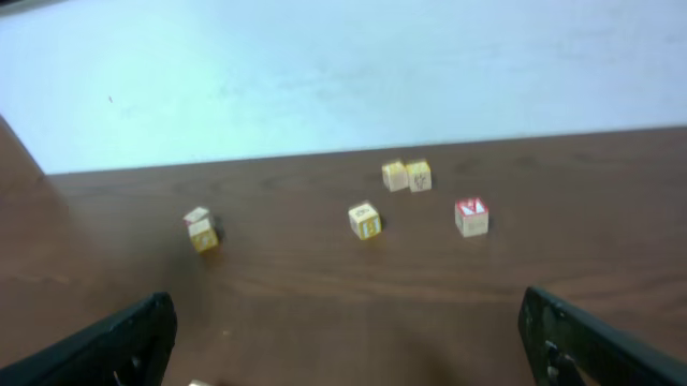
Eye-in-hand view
Operator: Is the football-and-A block located at (419,171) leftward or rightward of the gripper? Format: JSON
Robot: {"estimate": "right"}
Operator: How far does the arm still need to advance before the fingertips are even with the football-and-A block located at (419,171), in inches? No need to be exact. Format: JSON
Robot: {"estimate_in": 15}
